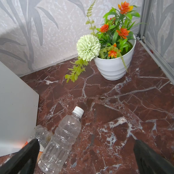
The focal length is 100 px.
Input: How far sideways must you move the gripper to be aligned with the white flower pot at (113, 68)?
Output: That's 8.6 cm to the right.
Input: fingertips to the white flower pot at (113, 68), forward component along the approach axis only?
Output: Close to 21.5 cm.
